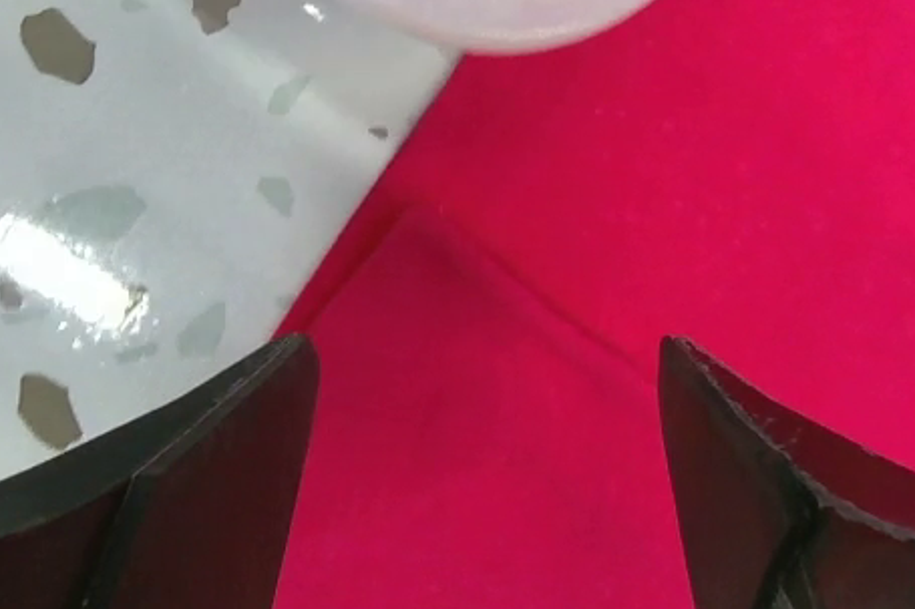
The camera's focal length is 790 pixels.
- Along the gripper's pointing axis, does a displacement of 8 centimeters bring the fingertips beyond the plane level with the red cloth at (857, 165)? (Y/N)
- N
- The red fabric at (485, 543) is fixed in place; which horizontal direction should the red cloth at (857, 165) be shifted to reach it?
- left
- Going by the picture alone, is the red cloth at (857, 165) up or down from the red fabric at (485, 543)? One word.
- up
